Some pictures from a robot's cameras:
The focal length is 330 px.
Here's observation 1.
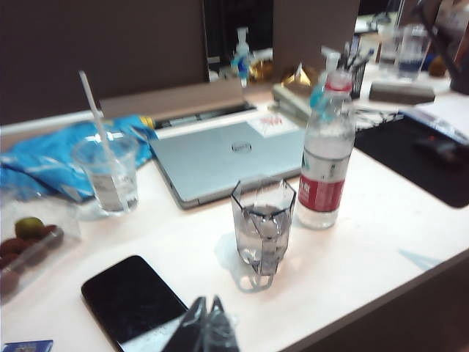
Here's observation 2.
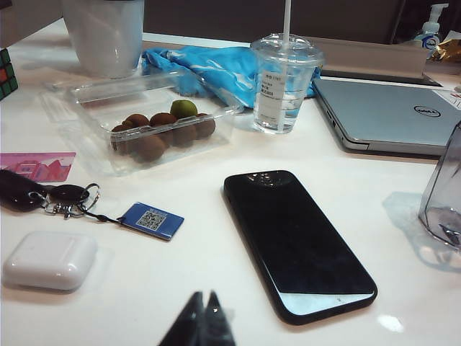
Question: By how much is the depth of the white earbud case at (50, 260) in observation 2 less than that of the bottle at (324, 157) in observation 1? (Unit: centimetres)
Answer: 20.4 centimetres

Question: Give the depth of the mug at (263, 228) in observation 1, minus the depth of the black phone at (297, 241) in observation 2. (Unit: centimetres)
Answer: 9.6 centimetres

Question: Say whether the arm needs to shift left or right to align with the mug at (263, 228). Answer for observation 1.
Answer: right

